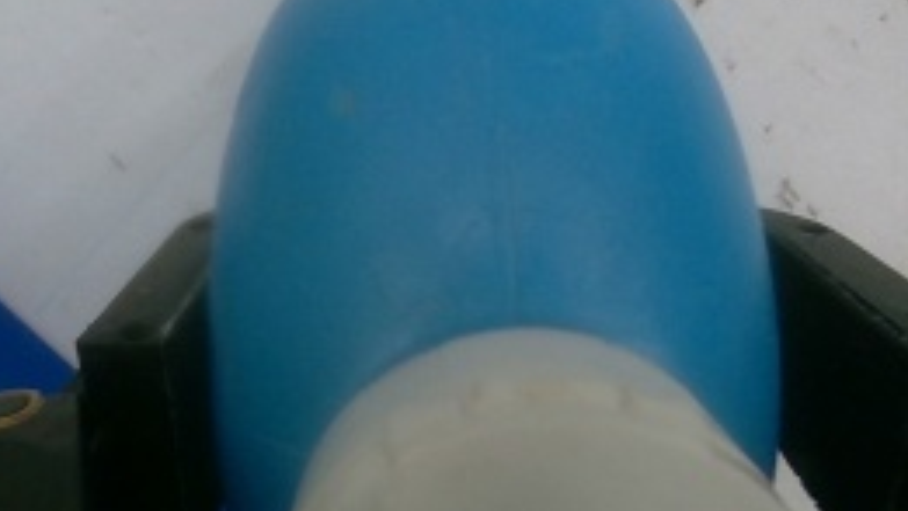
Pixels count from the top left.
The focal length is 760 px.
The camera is 22.2 cm above the table.
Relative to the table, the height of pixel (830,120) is 0.0 cm.
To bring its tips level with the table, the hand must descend 11.2 cm.
